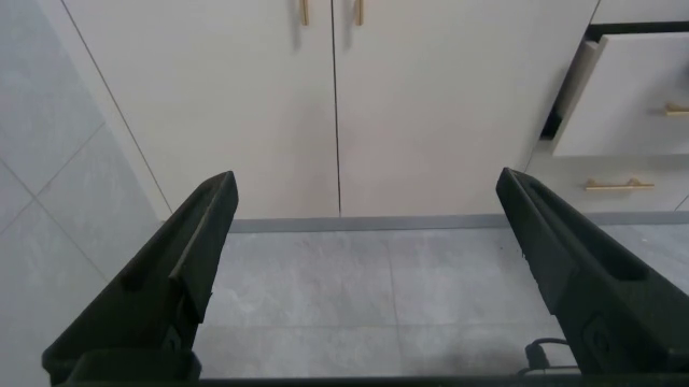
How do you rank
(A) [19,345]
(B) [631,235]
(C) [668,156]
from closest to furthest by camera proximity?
(A) [19,345]
(C) [668,156]
(B) [631,235]

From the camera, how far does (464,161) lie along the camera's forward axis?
75.1 centimetres

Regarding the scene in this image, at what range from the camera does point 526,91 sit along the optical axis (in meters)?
0.64

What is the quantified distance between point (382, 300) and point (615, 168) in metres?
0.59

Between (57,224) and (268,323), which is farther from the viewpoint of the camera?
(268,323)

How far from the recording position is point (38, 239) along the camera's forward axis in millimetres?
518

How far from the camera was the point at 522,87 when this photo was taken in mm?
634

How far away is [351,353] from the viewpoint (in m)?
0.72

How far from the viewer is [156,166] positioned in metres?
0.72

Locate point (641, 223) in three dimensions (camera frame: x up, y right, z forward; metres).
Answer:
(-0.072, 0.840, 0.979)

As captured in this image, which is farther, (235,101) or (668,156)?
(668,156)

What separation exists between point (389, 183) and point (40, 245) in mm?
626

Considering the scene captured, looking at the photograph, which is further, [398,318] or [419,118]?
[398,318]

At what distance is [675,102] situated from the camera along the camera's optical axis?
602 millimetres

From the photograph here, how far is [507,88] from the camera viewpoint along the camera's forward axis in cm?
63.4

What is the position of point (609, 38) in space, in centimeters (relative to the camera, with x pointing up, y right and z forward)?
(24.9, 41.6, 54.2)

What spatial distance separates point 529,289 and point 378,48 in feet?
2.14

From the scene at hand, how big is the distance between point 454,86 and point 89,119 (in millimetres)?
645

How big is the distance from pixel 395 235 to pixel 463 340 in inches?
12.25

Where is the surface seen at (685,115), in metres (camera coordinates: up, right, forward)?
(0.142, 0.595, 0.605)

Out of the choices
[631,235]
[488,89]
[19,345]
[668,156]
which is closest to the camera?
[19,345]

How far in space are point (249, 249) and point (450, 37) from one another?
674 millimetres

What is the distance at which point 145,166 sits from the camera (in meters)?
0.72
